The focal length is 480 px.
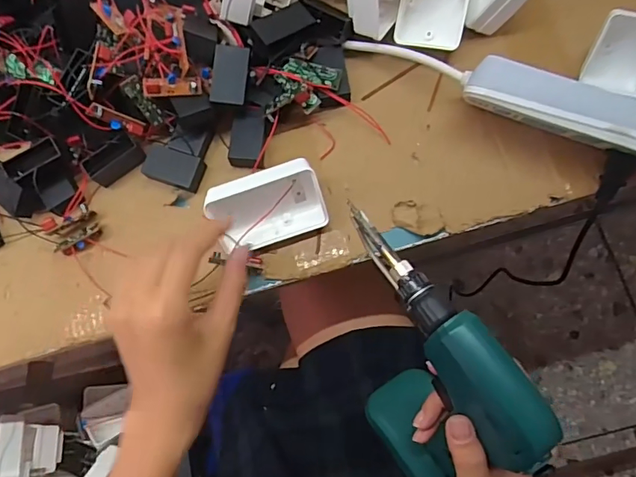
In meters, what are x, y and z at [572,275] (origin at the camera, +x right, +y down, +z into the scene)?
(0.591, 0.088, 1.123)

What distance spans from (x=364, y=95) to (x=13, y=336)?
1.235 feet

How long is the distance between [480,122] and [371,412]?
0.26 metres

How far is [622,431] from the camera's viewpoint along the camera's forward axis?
1.01 metres

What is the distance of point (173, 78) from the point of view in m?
0.40

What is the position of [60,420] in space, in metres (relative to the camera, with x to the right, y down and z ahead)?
(-0.351, 0.248, 0.631)

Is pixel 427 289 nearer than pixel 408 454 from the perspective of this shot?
Yes

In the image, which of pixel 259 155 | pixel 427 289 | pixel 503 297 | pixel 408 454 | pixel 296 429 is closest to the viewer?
pixel 427 289

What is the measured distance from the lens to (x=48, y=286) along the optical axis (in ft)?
1.37

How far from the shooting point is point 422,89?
433 mm

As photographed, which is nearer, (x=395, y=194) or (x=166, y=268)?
(x=166, y=268)

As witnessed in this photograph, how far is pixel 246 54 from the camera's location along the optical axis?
40.0cm

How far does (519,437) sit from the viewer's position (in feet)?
0.81

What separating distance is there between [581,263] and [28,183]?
1.10m

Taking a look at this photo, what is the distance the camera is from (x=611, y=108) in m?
0.38

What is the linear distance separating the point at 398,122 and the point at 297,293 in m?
0.24

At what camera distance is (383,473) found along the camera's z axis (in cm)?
44.7

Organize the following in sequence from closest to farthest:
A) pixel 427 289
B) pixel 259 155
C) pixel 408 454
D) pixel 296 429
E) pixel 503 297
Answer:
pixel 427 289 < pixel 408 454 < pixel 259 155 < pixel 296 429 < pixel 503 297

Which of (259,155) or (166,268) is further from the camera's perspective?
(259,155)

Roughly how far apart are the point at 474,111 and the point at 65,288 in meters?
0.39

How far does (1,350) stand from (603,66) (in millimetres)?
564

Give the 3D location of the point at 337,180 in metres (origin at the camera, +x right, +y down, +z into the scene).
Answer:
(0.016, -0.049, 0.421)

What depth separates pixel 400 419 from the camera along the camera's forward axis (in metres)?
0.38
